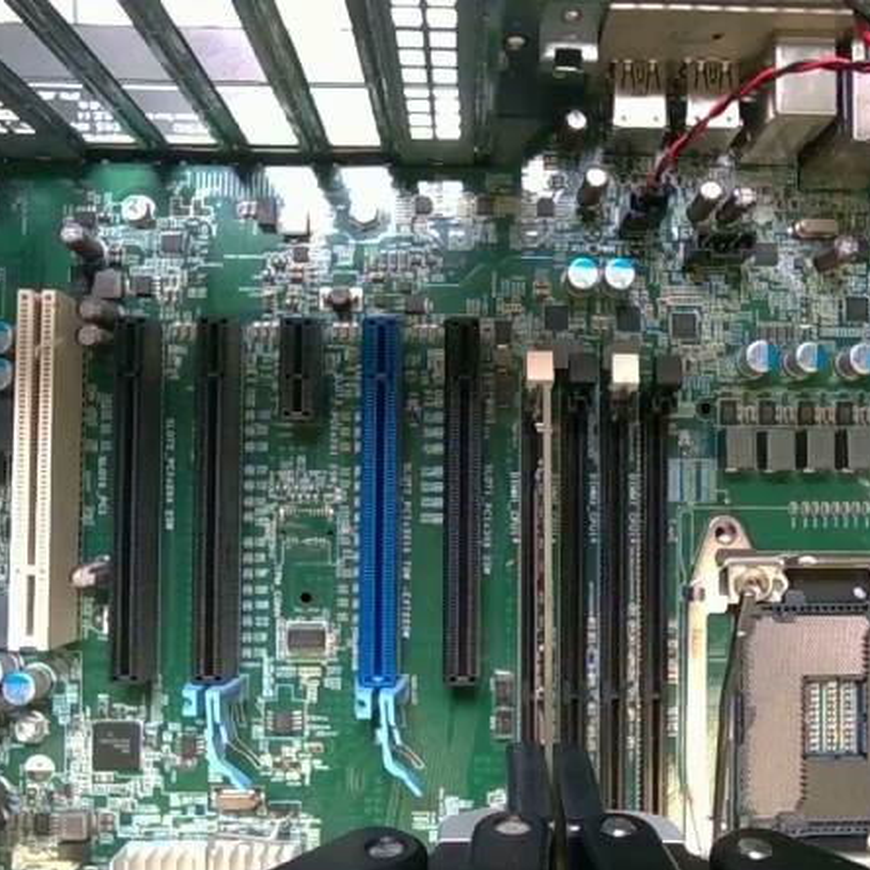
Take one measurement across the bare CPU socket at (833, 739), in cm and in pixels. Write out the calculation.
Physical span ≈ 5.8 cm
Edge pixels: (833, 606), (833, 833)
Span in pixels = 833 − 606 = 227 px
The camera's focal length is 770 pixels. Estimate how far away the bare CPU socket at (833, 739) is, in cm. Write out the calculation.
Distance = focal length × physical span ÷ span in pixels = 770 × 5.8 ÷ 227 = 19.7 cm
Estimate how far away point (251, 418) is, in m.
0.198
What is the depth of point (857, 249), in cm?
19.3
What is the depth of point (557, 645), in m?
0.196
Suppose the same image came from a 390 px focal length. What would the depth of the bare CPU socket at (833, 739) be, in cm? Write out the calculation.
Distance = focal length × physical span ÷ span in pixels = 390 × 5.8 ÷ 227 = 10.0 cm
